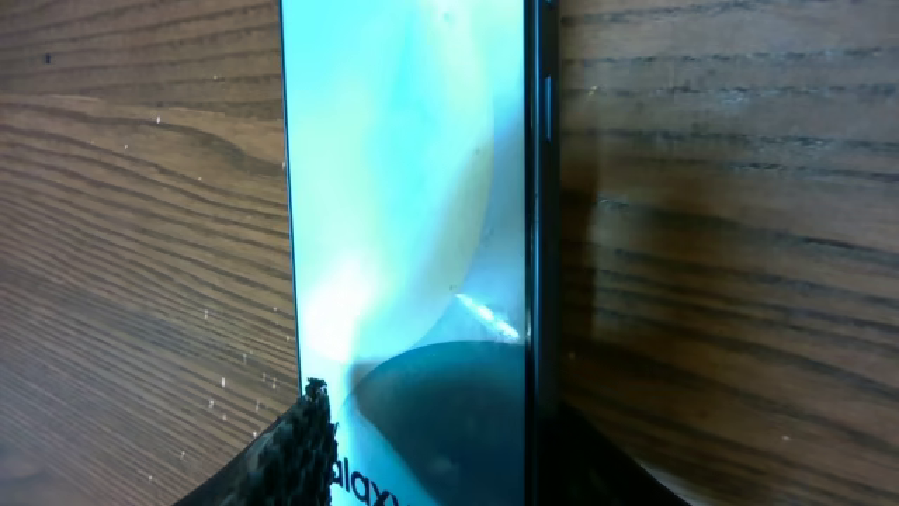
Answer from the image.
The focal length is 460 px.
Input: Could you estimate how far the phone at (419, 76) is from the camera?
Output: 9.5 cm
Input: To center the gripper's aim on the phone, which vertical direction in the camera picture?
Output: up
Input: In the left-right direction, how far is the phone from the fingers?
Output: 0.6 cm to the left
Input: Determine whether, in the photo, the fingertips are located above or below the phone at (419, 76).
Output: below
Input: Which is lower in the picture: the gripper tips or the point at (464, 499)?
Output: the point at (464, 499)
